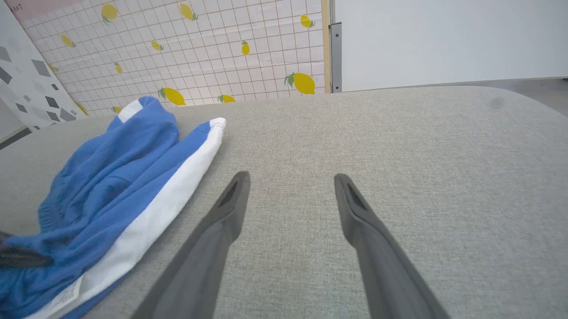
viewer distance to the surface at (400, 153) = 0.221 m
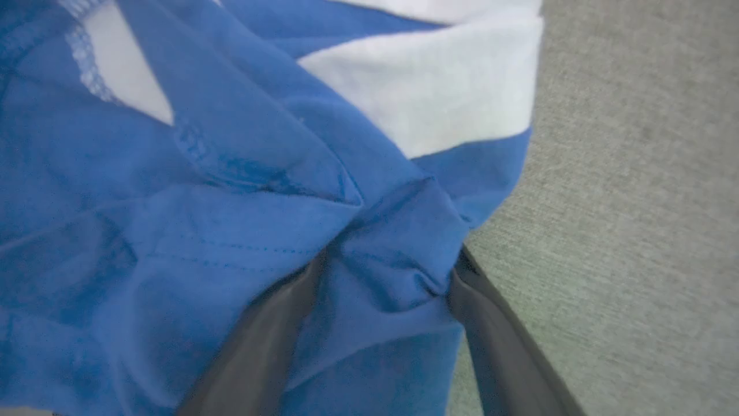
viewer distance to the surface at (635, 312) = 0.091 m
